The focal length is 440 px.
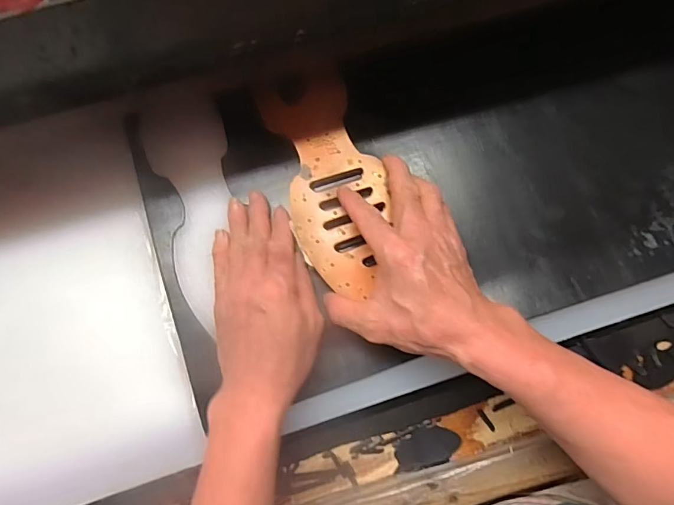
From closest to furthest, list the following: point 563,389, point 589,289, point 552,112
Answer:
1. point 563,389
2. point 589,289
3. point 552,112

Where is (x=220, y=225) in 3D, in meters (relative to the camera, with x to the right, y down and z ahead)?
(-0.105, -0.025, 0.397)

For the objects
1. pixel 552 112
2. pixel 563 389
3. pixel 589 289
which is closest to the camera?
pixel 563 389

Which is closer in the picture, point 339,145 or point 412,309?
point 412,309

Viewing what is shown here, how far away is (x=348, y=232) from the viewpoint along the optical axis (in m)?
0.37

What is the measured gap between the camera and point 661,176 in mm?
400

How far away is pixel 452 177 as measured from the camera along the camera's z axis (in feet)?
1.33

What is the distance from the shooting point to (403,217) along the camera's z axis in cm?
33.9

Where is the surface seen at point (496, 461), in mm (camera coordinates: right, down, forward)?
(133, 173, 368)

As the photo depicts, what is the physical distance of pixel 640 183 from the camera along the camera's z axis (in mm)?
400

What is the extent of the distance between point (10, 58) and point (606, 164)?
1.601ft

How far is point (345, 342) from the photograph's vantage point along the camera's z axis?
0.37 m

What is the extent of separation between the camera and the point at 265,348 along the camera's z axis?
326 mm

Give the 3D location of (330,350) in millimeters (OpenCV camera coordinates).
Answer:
(-6, 82, 368)

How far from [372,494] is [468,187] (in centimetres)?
27.6

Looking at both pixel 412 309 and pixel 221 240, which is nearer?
pixel 412 309

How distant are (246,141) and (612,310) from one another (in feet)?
1.18

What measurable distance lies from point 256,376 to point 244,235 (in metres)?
0.12

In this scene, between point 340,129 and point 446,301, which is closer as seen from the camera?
point 446,301

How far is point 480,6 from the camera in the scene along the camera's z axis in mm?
455

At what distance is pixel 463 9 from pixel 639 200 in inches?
10.16

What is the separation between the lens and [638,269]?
38.1 centimetres

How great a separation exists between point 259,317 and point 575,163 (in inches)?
12.46
